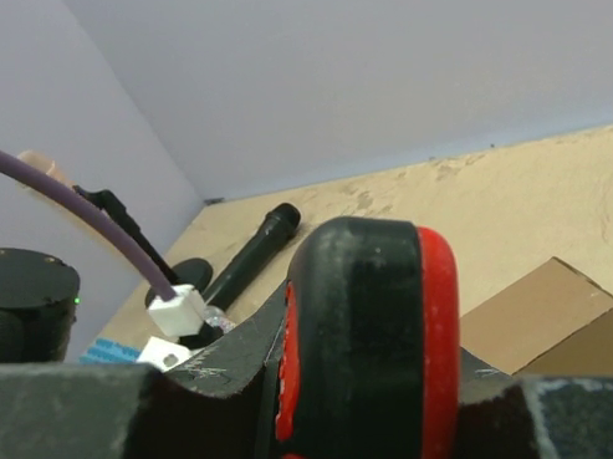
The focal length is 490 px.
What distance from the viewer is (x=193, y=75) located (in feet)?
2.763

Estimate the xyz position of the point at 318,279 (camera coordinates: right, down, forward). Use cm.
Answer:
(0.2, 0.6, 6.3)

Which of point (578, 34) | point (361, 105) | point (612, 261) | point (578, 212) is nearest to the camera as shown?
point (612, 261)

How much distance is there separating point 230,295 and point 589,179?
46.5 centimetres

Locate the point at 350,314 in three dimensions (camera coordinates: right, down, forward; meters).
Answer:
(0.005, 0.010, 0.061)

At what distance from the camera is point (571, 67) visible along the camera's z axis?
583mm

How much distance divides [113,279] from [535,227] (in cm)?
68.5

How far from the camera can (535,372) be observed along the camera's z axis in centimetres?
28.2

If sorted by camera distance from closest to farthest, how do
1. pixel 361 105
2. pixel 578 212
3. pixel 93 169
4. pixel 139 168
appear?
1. pixel 578 212
2. pixel 361 105
3. pixel 93 169
4. pixel 139 168

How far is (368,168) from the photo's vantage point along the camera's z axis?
2.646 ft

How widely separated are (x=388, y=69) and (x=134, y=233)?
0.428 meters

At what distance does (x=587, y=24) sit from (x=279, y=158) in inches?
20.57

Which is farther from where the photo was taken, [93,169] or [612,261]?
[93,169]

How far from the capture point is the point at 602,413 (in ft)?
0.101

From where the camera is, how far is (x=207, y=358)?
0.086 metres

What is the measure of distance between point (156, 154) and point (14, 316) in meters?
0.795

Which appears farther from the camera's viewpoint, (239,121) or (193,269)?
(239,121)

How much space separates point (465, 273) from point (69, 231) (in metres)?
0.634

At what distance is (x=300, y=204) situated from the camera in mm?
810

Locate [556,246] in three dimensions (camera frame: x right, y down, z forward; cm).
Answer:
(24.9, 1.7, 46.9)

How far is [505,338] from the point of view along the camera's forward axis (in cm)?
29.8

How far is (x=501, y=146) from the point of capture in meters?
0.677
